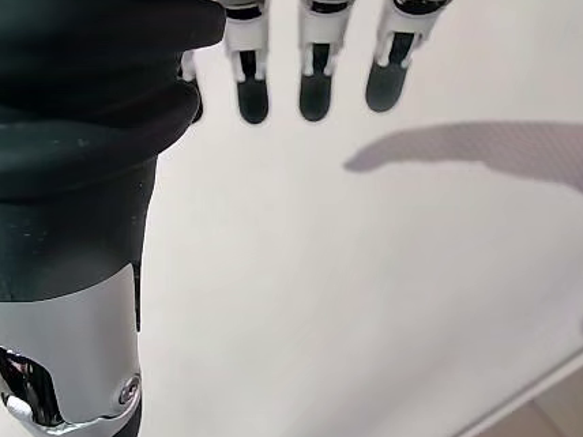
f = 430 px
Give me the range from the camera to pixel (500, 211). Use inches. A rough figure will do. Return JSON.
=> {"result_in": 11}
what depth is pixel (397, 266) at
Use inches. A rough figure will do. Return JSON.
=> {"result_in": 10}
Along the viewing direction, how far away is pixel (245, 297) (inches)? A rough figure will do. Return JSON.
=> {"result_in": 10}
